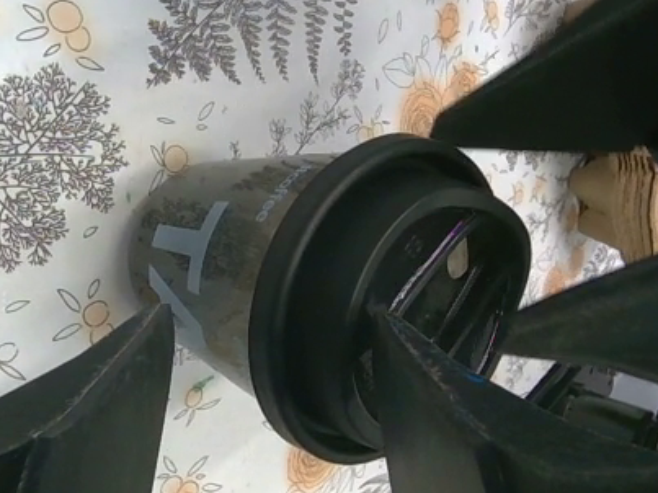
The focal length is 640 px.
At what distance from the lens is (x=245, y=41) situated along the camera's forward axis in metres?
0.24

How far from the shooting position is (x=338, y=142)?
29.1cm

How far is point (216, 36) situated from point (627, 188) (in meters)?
0.32

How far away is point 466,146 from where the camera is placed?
0.700 feet

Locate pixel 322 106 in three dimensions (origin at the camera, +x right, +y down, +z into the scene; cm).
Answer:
(-0.3, -6.0, 27.8)

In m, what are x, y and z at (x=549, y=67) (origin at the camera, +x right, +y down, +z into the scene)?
(0.065, -0.053, 0.195)

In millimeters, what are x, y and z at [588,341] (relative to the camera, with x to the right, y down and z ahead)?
(62, 23, 158)

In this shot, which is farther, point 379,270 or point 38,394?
point 379,270

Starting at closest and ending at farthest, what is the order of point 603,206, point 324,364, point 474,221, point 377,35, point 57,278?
point 324,364 < point 474,221 < point 57,278 < point 377,35 < point 603,206

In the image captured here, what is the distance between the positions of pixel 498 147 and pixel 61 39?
0.14 metres

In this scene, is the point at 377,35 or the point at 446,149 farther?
the point at 377,35

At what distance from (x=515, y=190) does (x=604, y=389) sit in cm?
21.8

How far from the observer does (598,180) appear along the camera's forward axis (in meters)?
0.46

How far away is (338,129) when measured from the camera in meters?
0.29

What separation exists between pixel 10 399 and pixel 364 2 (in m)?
0.25

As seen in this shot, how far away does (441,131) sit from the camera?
0.21 metres

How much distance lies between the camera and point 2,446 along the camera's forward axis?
0.219ft

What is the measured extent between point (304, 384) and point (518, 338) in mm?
53

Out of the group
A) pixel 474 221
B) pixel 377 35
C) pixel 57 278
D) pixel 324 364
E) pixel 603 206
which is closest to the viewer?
pixel 324 364

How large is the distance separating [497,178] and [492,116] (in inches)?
8.06

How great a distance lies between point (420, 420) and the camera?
9.9 cm

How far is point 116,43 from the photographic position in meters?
0.20

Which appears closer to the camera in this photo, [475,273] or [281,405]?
[281,405]
